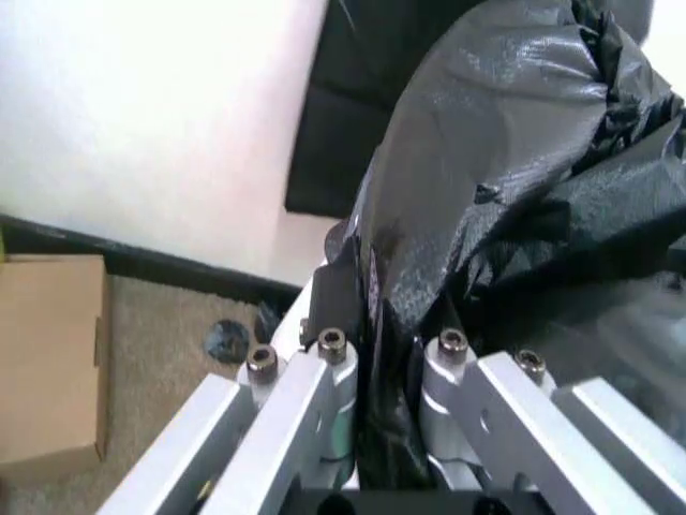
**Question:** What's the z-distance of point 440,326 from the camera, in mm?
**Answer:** About 97 mm

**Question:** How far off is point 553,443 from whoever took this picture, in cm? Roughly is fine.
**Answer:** About 6 cm

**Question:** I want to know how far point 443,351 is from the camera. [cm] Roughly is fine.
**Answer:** About 9 cm

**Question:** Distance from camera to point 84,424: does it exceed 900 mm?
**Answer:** No

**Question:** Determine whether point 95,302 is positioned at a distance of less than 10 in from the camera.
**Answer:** No

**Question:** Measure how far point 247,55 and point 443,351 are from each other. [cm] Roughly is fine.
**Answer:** About 32 cm

